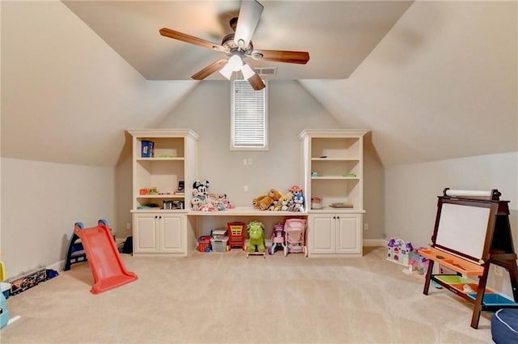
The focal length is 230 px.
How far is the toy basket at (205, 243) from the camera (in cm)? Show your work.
Edges: (204, 235), (204, 252)
Physical size ≈ 28.6 cm
Size in the image = 252 − 235 = 17 px
Depth = focal length × physical size / size in the image = 230 × 28.6 / 17 = 386.9 cm
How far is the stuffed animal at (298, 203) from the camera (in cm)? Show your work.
Edges: (298, 193), (299, 211)
Physical size ≈ 30.7 cm
Size in the image = √((299 − 298)² + (211 − 193)²) = 18 px
Depth = focal length × physical size / size in the image = 230 × 30.7 / 18 = 392.3 cm
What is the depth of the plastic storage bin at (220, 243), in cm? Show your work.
Edges: (210, 243), (227, 243)
Physical size ≈ 28.3 cm
Size in the image = 227 − 210 = 17 px
Depth = focal length × physical size / size in the image = 230 × 28.3 / 17 = 382.9 cm
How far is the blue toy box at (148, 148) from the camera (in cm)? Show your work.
Edges: (147, 140), (147, 157)
Physical size ≈ 30.0 cm
Size in the image = 157 − 140 = 17 px
Depth = focal length × physical size / size in the image = 230 × 30.0 / 17 = 405.9 cm
